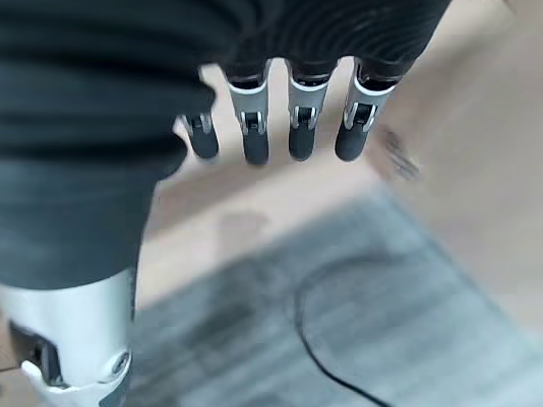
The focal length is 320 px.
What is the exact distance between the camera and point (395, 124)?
51.9cm

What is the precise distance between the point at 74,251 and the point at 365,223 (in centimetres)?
72.2

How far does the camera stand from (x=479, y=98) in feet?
1.277

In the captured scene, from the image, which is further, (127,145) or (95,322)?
(95,322)

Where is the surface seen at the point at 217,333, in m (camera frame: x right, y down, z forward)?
(-0.117, 0.281, 0.666)

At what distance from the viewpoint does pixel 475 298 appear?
69.7cm

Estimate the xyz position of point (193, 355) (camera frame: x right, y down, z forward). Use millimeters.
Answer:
(-165, 325, 650)

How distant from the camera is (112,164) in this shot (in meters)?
0.061

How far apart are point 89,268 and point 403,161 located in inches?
21.60

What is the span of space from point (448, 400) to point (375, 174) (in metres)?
0.469

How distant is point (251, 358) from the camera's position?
652 millimetres

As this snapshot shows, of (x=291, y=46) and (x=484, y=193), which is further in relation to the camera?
(x=484, y=193)

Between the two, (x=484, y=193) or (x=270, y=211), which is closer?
(x=484, y=193)

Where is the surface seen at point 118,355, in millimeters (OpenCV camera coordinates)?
(-55, 55, 107)

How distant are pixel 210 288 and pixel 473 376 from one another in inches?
21.97

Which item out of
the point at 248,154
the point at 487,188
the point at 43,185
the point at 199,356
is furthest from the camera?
the point at 199,356

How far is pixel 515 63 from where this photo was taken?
13.33 inches

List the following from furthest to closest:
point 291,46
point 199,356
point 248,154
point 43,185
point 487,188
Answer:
point 199,356, point 487,188, point 248,154, point 291,46, point 43,185

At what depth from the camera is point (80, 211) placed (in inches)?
2.69

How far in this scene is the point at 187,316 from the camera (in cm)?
67.4

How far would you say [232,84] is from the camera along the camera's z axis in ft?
0.450

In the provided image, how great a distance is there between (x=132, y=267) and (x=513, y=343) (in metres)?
0.830

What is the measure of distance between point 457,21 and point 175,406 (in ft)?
2.476
